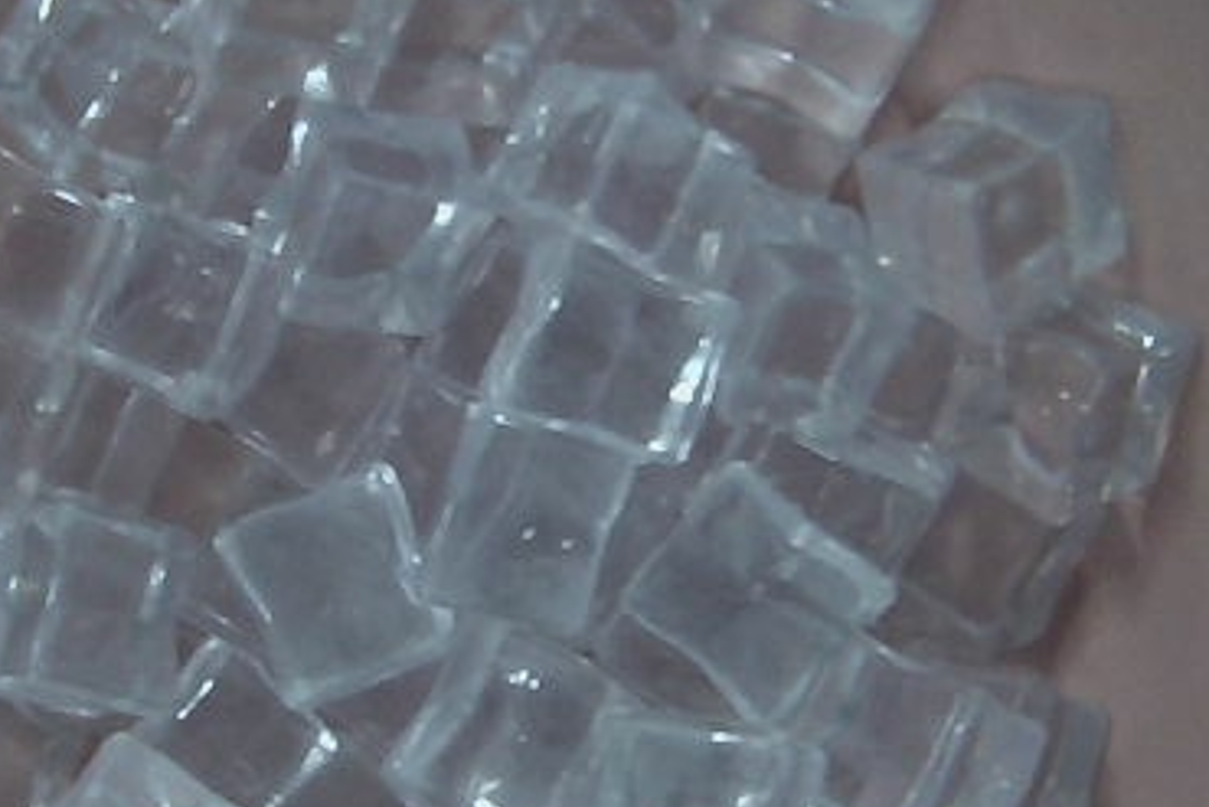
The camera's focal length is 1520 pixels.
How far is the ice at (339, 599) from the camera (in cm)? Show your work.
Real size: about 2.4 cm
Opposite edges: (300, 497), (371, 680)
Size in pixels = sqrt((371 - 300)^2 + (680 - 497)^2) = 196 px
Distance from the camera = focal length * real size / size in pixels = 1520 * 2.4 / 196 = 18.6 cm
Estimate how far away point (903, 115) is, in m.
0.184
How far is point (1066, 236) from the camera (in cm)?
18.2
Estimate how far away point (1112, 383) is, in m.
0.186
